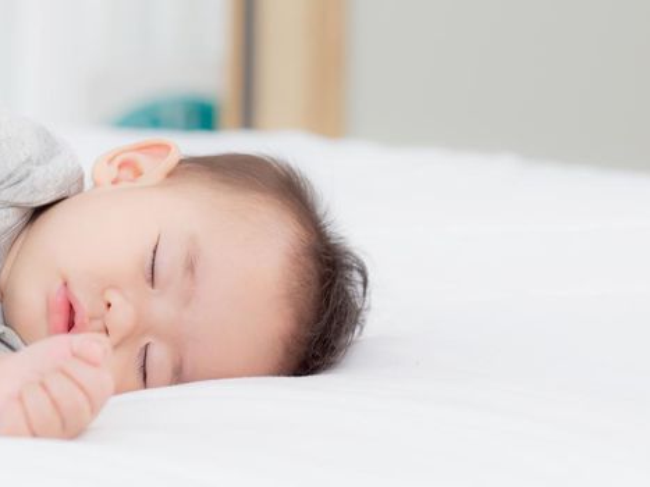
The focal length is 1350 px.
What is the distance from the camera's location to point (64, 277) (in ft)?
3.43

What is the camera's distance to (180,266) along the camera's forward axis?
41.2 inches

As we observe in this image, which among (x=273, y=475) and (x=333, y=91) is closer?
(x=273, y=475)

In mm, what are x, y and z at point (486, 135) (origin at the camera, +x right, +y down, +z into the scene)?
(421, -282, 3553)

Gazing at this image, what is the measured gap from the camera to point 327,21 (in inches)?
149

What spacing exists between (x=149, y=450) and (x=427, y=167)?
4.11ft

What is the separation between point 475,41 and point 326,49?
0.45 m

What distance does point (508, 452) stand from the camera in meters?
0.77

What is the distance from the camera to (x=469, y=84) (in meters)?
3.58

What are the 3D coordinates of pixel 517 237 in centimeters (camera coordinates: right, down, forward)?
(21, -1, 152)

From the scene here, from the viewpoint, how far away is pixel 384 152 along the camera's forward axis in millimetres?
2049

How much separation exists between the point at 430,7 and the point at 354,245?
2.24 metres

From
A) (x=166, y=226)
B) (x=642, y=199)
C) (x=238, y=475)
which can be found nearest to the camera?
(x=238, y=475)

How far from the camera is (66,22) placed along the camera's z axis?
343 cm

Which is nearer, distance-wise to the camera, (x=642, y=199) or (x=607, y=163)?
(x=642, y=199)

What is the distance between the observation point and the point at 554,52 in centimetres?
344

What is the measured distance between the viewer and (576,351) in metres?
1.11

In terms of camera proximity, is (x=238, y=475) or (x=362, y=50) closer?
(x=238, y=475)

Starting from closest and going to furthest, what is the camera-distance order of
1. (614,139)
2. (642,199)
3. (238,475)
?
1. (238,475)
2. (642,199)
3. (614,139)

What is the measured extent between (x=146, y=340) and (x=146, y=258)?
7cm

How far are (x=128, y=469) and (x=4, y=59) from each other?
2.84 metres

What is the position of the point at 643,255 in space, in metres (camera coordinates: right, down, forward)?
(0.34, 0.01, 1.45)

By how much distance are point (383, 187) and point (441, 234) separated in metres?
0.27
